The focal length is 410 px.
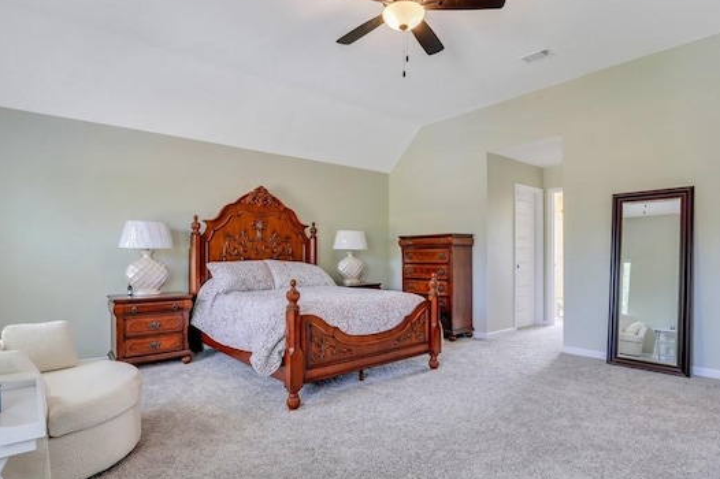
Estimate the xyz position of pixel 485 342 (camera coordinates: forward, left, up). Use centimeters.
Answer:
(508, -159, -131)

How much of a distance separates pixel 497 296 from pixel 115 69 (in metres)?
5.09

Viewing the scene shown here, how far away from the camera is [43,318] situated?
3.92m

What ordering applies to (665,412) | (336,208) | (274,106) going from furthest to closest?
1. (336,208)
2. (274,106)
3. (665,412)

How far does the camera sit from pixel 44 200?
398 centimetres

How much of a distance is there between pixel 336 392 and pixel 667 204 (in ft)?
11.7

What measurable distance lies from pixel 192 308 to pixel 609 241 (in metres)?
4.49

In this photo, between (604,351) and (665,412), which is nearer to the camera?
(665,412)

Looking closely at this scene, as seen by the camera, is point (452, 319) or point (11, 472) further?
point (452, 319)

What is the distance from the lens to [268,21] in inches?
134

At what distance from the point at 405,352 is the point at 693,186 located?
3.04 meters

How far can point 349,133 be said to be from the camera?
19.2 ft

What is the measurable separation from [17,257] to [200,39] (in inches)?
103

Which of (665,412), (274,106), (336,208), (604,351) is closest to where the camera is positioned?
(665,412)

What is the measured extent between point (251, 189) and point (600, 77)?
4.19 metres

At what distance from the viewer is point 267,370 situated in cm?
307

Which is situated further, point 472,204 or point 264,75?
point 472,204

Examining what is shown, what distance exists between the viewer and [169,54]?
400 centimetres

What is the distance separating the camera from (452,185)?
19.2 ft

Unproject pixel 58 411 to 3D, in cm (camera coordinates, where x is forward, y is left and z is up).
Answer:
(187, 138, -79)

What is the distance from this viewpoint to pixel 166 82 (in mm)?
4258

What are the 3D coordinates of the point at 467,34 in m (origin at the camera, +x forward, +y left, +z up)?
(3.62, -0.94, 1.76)

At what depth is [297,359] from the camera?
9.76ft
